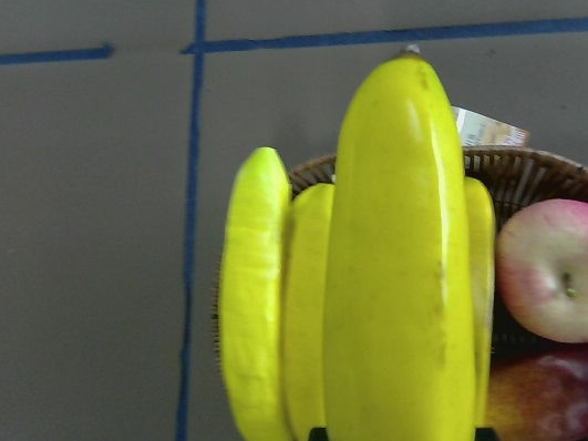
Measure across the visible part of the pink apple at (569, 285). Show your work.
True span ≈ 8.0 cm
Edge pixels: (569, 200), (569, 341)
Span in the image = 341 − 200 = 141 px
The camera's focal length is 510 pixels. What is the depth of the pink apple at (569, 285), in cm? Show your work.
Depth = focal length × true span / span in the image = 510 × 8.0 / 141 = 28.9 cm
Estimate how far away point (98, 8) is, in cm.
46.9
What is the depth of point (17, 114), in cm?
47.9
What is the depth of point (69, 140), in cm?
46.3
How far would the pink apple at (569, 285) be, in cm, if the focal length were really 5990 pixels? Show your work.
Depth = focal length × true span / span in the image = 5990 × 8.0 / 141 = 339.9 cm
